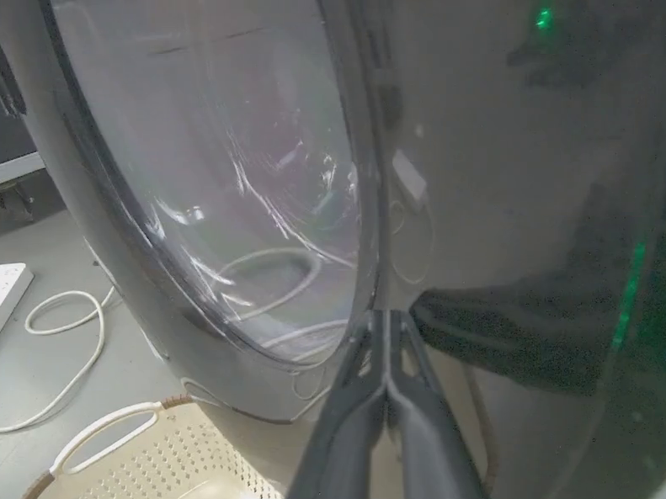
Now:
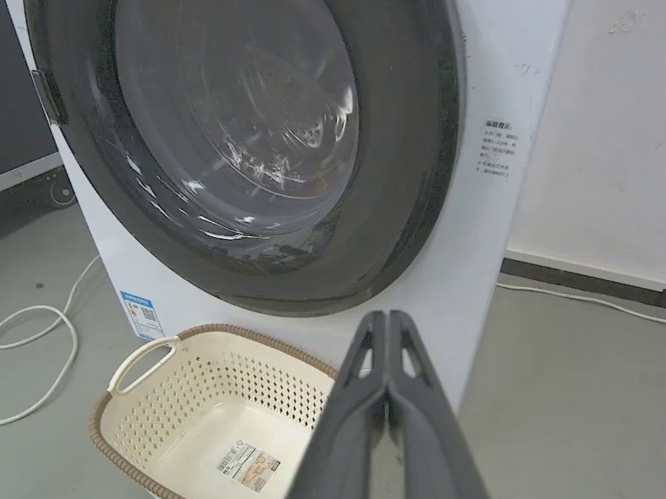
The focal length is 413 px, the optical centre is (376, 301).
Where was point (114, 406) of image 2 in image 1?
[57, 489]
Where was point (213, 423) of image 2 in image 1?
out of view
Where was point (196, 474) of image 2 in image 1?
out of view
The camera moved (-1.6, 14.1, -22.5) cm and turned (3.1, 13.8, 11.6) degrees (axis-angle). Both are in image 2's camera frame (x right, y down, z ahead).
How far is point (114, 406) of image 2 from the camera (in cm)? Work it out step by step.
Match in image 1: (57, 489)
Lens distortion: too large to triangulate
Estimated depth ~ 52.9 cm
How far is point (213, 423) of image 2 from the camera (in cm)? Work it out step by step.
Match in image 1: out of view, so can't triangulate
Estimated depth ~ 66.6 cm
